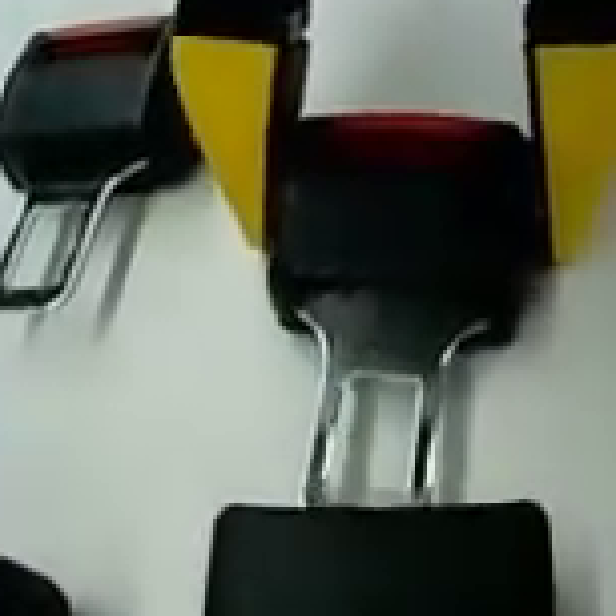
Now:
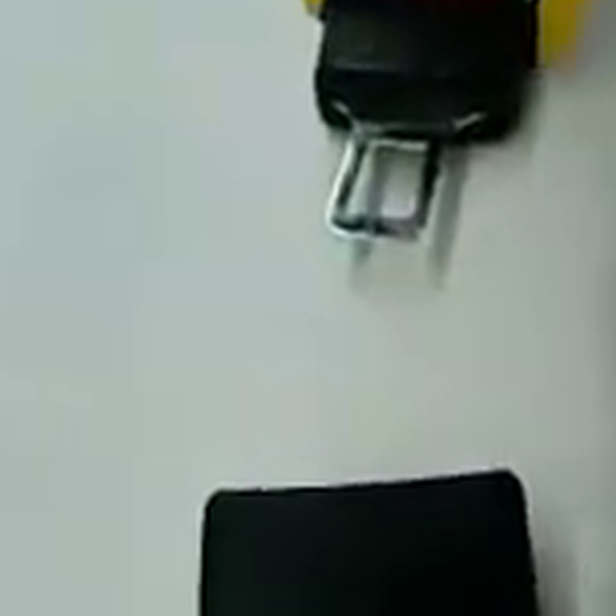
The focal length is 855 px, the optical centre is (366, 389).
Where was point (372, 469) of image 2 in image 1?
out of view
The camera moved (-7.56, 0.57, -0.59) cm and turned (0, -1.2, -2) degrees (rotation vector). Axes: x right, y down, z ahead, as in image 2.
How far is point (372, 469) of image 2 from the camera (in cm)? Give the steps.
Same point in image 1: out of view, so can't triangulate
Depth by eye ≈ 16.8 cm
